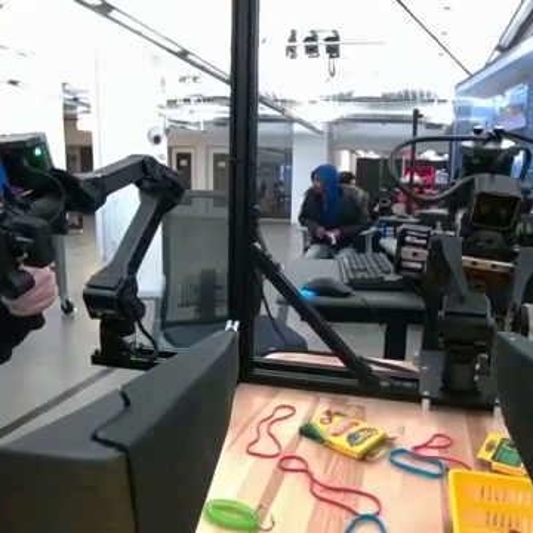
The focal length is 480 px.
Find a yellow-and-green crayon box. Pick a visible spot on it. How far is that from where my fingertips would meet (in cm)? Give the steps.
Where the fingertips would meet: at (366, 351), depth ≈ 10.9 cm
Yellow-and-green crayon box: at (344, 434), depth ≈ 63.9 cm
Ahead = object depth - fingertip depth = 63.9 - 10.9 = 53.0 cm
Right of the fingertips ≈ 2.1 cm
Down from the fingertips ≈ 20.1 cm
Total distance = sqrt(ahead^2 + right^2 + down^2) = sqrt(53.0^2 + 2.1^2 + 20.1^2) = 56.7 cm
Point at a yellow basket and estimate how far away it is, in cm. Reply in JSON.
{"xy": [495, 502], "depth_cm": 47.6}
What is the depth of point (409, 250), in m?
0.521
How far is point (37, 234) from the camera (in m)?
0.541
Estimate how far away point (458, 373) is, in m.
0.748
